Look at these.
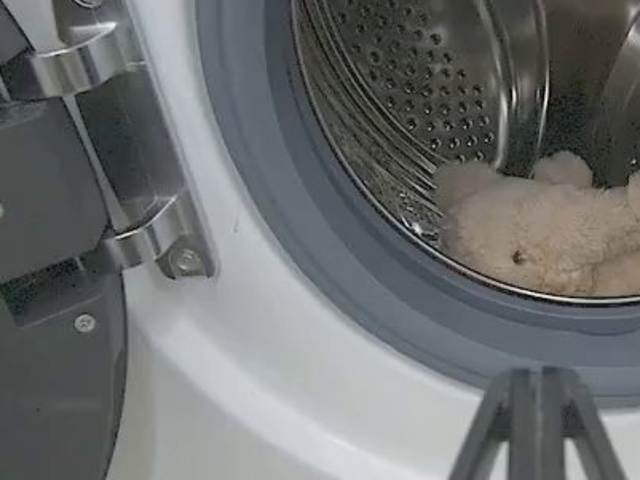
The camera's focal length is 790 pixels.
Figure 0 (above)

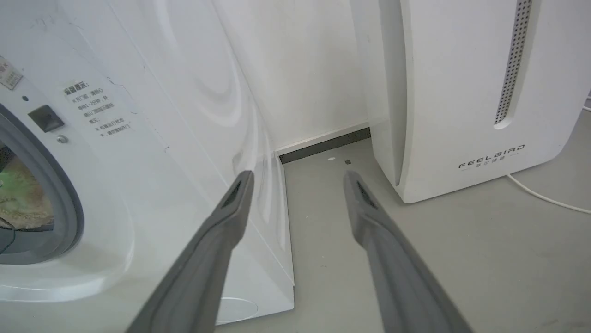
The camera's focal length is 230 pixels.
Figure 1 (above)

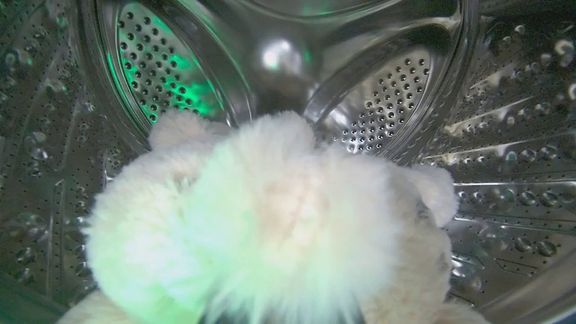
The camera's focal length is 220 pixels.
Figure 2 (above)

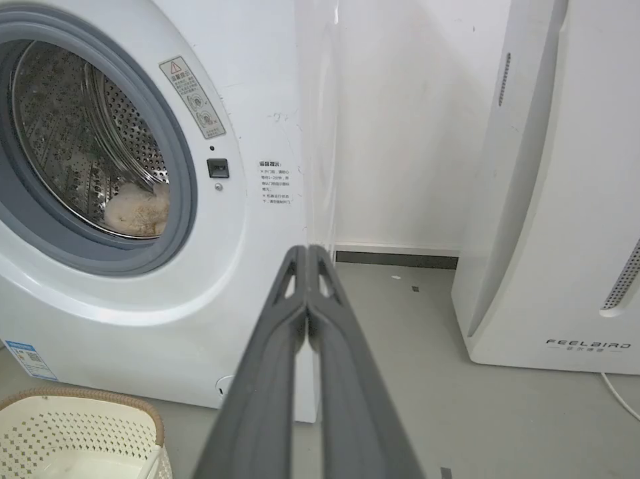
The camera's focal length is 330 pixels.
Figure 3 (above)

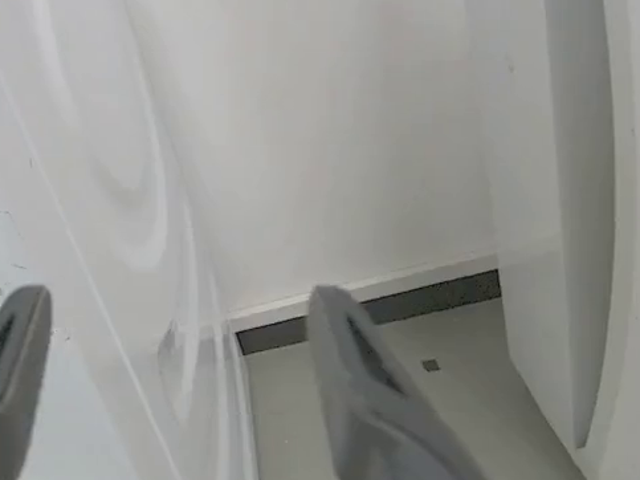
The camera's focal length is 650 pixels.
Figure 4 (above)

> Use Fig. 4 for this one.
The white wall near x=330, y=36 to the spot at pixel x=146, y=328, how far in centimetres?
About 45.6 centimeters.
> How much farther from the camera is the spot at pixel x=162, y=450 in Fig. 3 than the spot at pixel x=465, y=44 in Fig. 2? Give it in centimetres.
12.6 centimeters.
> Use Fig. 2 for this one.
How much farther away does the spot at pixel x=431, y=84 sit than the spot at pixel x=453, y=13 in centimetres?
About 5.5 centimeters.
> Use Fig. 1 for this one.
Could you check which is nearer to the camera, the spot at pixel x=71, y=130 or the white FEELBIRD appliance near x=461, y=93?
The spot at pixel x=71, y=130.
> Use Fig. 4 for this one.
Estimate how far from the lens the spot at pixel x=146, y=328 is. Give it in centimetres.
About 39.1 centimeters.
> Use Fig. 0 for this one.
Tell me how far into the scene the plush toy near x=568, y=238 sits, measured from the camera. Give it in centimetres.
About 49.4 centimeters.
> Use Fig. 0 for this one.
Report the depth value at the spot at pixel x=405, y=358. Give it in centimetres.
About 41.6 centimeters.
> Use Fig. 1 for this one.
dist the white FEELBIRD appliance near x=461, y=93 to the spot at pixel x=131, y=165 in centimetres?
About 48.7 centimeters.
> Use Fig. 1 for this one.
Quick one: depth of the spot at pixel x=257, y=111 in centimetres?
About 69.9 centimeters.
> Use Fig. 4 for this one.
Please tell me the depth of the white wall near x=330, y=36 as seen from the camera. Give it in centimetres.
About 73.6 centimeters.
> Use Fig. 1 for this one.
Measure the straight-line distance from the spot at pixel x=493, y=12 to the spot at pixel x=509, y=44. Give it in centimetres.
About 6.5 centimeters.
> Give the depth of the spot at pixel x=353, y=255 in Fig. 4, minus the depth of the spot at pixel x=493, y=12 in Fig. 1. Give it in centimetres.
56.1 centimeters.
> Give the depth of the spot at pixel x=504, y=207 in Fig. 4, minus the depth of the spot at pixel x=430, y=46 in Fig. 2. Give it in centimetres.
32.1 centimeters.
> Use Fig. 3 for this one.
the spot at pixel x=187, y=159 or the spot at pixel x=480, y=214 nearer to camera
The spot at pixel x=187, y=159.
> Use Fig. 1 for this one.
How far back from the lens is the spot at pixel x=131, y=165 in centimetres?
About 21.7 centimeters.
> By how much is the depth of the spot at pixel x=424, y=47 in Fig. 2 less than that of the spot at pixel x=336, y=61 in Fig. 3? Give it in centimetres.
35.0 centimeters.
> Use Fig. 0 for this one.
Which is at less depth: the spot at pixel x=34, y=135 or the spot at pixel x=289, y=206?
The spot at pixel x=34, y=135.
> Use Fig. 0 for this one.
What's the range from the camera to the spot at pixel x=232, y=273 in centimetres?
About 41.6 centimeters.
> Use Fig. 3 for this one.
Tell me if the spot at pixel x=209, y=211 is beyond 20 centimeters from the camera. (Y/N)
Y.
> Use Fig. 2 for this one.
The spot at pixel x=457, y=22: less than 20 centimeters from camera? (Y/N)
N.
